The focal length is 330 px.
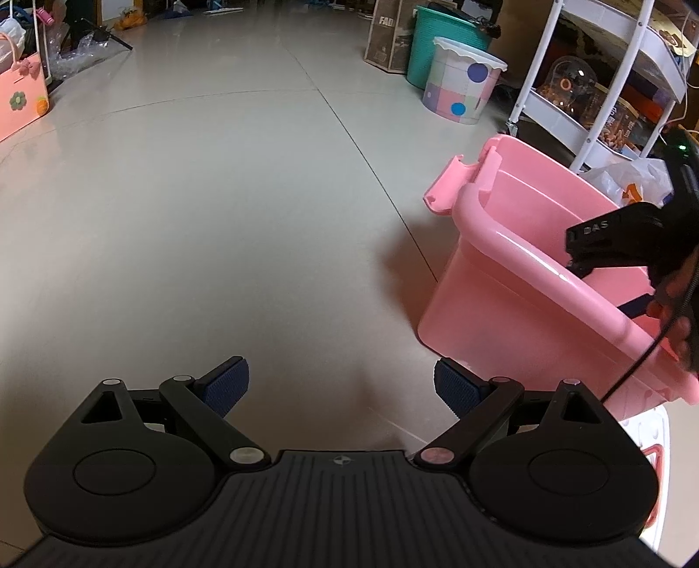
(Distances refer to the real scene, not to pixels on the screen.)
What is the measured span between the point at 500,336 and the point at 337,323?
0.477ft

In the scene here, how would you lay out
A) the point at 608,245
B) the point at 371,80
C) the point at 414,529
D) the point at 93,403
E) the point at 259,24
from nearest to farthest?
the point at 414,529, the point at 93,403, the point at 608,245, the point at 371,80, the point at 259,24

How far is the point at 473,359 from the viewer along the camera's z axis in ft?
0.905

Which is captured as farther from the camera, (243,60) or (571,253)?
(243,60)

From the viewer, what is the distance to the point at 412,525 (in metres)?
0.042

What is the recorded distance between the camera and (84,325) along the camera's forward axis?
247mm

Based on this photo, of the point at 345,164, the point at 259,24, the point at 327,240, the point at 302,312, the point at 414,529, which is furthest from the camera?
the point at 259,24

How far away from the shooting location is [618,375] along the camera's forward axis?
17.9 cm

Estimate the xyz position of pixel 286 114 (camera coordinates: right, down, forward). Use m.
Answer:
(-0.106, -0.325, 0.555)

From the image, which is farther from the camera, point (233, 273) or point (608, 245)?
point (233, 273)

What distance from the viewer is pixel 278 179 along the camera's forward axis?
1.381ft

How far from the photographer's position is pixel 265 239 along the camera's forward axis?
0.351m

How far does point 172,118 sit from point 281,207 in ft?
1.182

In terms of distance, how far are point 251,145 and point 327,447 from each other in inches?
17.30

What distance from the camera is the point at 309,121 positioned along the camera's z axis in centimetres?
54.9

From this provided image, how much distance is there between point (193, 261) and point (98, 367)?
14.6 cm

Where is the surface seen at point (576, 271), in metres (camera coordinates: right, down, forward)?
(0.184, -0.012, 0.211)

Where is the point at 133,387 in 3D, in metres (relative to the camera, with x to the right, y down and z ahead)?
(-0.176, 0.085, 0.227)

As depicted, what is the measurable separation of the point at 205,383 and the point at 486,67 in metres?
0.772

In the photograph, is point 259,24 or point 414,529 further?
point 259,24

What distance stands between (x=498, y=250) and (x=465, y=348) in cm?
12.4

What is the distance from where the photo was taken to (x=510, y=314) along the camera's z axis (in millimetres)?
210

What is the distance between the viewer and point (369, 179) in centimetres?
45.4
